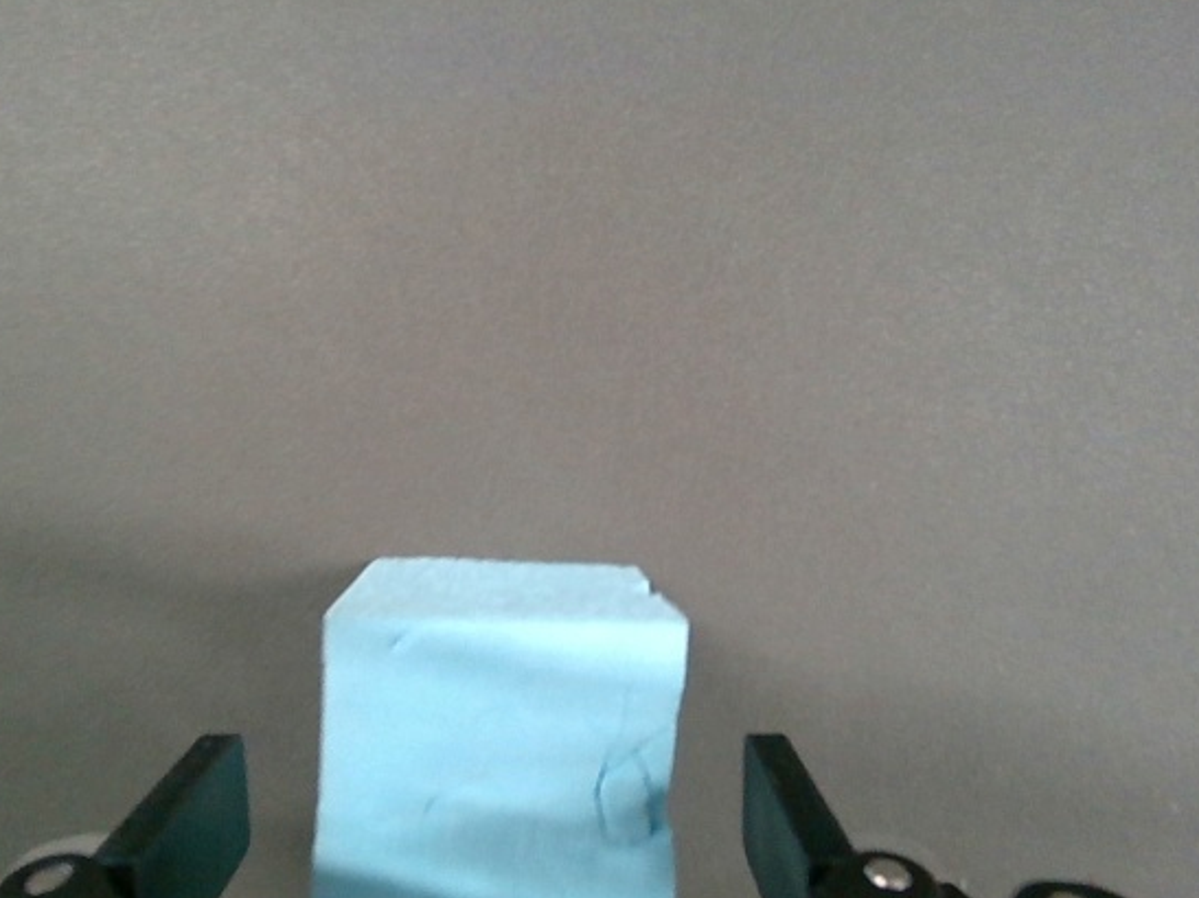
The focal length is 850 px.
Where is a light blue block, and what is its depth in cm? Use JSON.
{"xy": [496, 850], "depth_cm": 13.3}
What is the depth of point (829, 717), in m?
0.196
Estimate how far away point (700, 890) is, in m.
0.196
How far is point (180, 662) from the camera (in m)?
0.188
